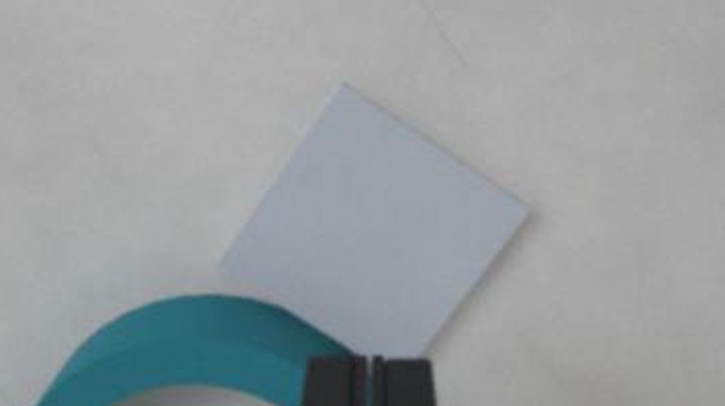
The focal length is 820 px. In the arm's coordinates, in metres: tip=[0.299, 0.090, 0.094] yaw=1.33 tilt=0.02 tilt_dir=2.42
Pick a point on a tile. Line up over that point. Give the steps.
Tile: pixel (372, 229)
Where the gripper would land: (369, 250)
Gap right in the picture ≈ 0.002 m
Gap up in the picture ≈ 0.006 m
Picture right, in the arm's axes = (cos(yaw), sin(yaw)) = (cos(1.33), sin(1.33)) = (0.238, 0.971)
Picture up, in the arm's axes = (-sin(yaw), cos(yaw)) = (-0.971, 0.238)
Move = gap right × picture right + gap up × picture up = 0.002 × (0.238, 0.971) + 0.006 × (-0.971, 0.238) = (-0.005, 0.003) m
Goal = tip + move = (0.299, 0.090) + (-0.005, 0.003) = (0.294, 0.093) m
Distance to move = √((-0.005)² + 0.003²) = 0.006 m
Already lined up (within 0.02 m)? 0.006 < 0.02, so yes
